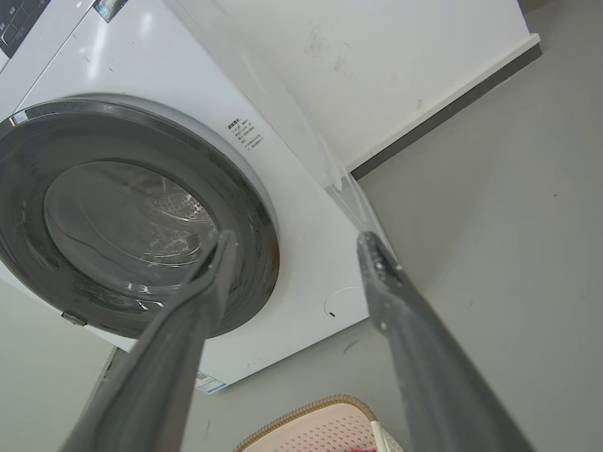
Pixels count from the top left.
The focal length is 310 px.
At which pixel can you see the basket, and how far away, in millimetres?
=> (311, 433), 516 millimetres
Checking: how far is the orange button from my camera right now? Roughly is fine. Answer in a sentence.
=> I can't answer that: there isn't an orange button in the photo.
